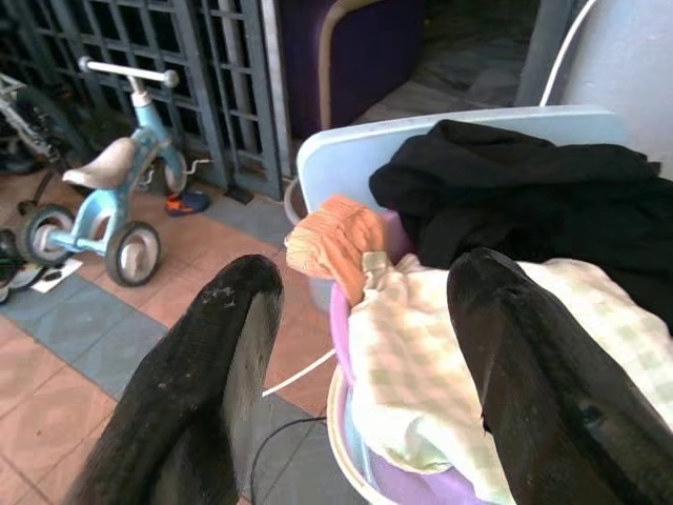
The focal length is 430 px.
closest to cam between the spot at pixel 137,305 and the orange cloth at 330,238?
A. the spot at pixel 137,305
B. the orange cloth at 330,238
B.
Relative to the camera, is the spot at pixel 271,150 nearer than the spot at pixel 465,343?
A. Yes
B. No
B.
Estimate the distance between the camera and the spot at pixel 60,400.
A. 91.1 cm
B. 48.3 cm
A.
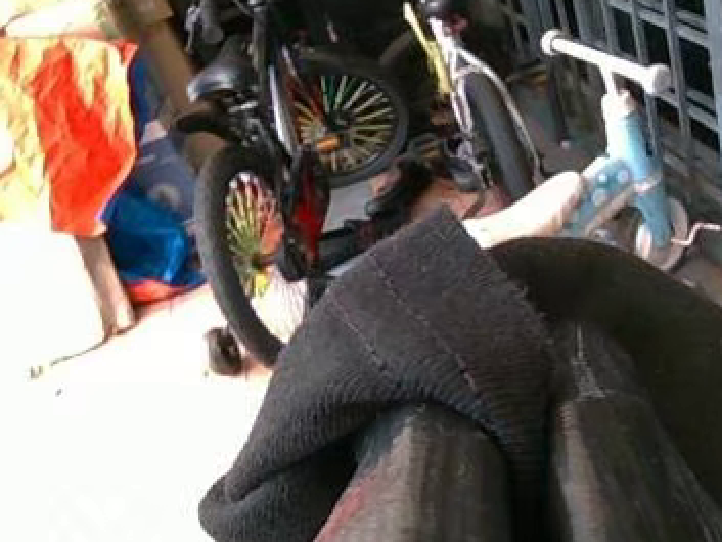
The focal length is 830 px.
closest to cam between the spot at pixel 240,183 and the spot at pixel 639,168?
A. the spot at pixel 240,183
B. the spot at pixel 639,168
B.
Relative to the camera, is the spot at pixel 500,136 nearer than the spot at pixel 244,498?
A. No
B. Yes
A.
Estimate the distance between the camera and the spot at pixel 500,226.
A. 269.5 cm
B. 125.4 cm
B.
